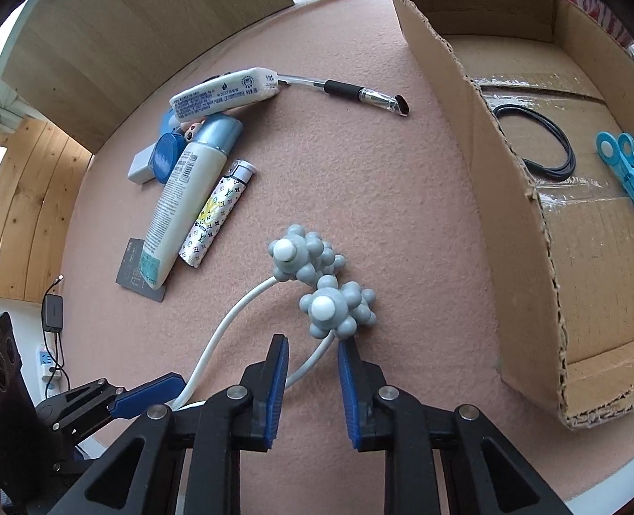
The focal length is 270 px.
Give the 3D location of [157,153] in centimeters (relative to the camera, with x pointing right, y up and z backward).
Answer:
(-15.4, 10.4, -21.0)

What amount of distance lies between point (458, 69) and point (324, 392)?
15.5 cm

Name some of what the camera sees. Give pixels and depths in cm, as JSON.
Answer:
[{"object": "knobbly grey ball", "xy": [336, 308], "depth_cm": 8.8}, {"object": "open cardboard box", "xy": [521, 250], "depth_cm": 6.1}]

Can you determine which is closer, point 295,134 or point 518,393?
point 518,393

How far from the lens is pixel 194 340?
163mm

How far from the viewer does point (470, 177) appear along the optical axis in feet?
0.378

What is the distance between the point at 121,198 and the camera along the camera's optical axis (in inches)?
10.79

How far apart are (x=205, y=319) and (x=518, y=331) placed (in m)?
0.173

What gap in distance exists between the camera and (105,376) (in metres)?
0.211

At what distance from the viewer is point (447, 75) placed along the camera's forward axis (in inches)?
3.41

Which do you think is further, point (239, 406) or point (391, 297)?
point (391, 297)

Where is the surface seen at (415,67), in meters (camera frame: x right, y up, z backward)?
(0.074, 0.142, -0.150)

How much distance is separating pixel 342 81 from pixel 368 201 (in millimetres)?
111

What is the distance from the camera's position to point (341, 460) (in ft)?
0.353

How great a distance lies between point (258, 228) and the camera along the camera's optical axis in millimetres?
163

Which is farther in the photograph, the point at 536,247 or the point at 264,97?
the point at 264,97

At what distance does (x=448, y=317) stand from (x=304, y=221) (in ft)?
0.305

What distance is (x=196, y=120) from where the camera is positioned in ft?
0.686
